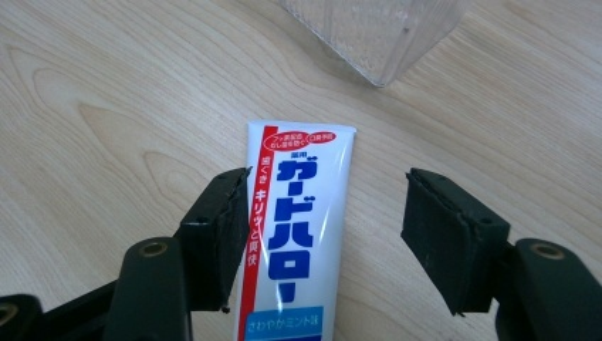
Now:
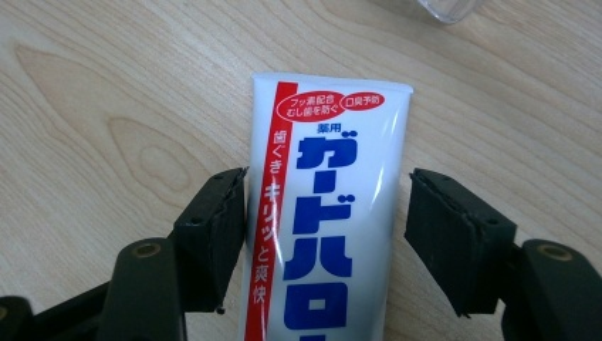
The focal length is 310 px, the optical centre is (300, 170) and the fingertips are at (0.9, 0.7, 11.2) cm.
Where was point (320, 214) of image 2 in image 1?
[292, 208]
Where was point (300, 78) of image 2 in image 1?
[279, 123]
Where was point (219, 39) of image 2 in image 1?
[224, 98]
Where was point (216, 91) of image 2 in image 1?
[222, 133]
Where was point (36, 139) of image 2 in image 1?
[90, 168]
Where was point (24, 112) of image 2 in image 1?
[83, 149]
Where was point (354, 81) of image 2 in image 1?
[316, 125]
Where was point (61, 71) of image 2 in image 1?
[111, 121]
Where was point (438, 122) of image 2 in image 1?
[374, 151]
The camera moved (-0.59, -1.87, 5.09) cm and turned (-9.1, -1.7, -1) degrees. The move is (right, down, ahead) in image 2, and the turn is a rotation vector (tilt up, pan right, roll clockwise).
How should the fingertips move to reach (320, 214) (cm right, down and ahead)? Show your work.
In image 1: (292, 208)
Lens distortion: small
Without the rotation = (292, 208) rotated by (9.1, 1.7, 1) degrees = (301, 159)
Shift in y = 159 - 214 = -55 px
Pixels from centre = 159 - 170 = -11 px
Depth = (focal length × move down - pixels from centre × move ahead) / shift = (310 × (-1.87) - (-11) × 5.09) / (-55) = (-579.7 - (-55.99)) / (-55) = -523.71 / (-55) = 9.5 cm
Right of the camera = (x - centre x) × depth / focal length = (320 - 300) × 9.5 / 310 = 0.6 cm
Down from the camera = (y - centre y) × depth / focal length = (214 - 170) × 9.5 / 310 = 1.3 cm
From the fingertips = (right, down, depth) - fingertips = (0.6, 1.3, 9.5) - (0.9, 0.7, 11.2) = (-0.3, 0.6, -1.7) cm
Is that point where the fingertips would close? yes
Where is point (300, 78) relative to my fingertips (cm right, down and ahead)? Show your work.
In image 1: (279, 123)
Lens distortion: small
Without the rotation = (279, 123) rotated by (9.1, 1.7, 1) degrees = (289, 71)
Shift in x = 289 - 300 = -11 px
Pixels from centre = 289 - 300 = -11 px
Depth = (focal length × move right - pixels from centre × move ahead) / shift = (310 × (-0.59) - (-11) × 5.09) / (-11) = (-182.9 - (-55.99)) / (-11) = -126.91 / (-11) = 11.5 cm
Right of the camera = (x - centre x) × depth / focal length = (300 - 300) × 11.5 / 310 = 0.0 cm
Down from the camera = (y - centre y) × depth / focal length = (78 - 170) × 11.5 / 310 = -3.4 cm
From the fingertips = (right, down, depth) - fingertips = (0.0, -3.4, 11.5) - (0.9, 0.7, 11.2) = (-0.9, -4.1, 0.3) cm
Is that point where the fingertips would close? no
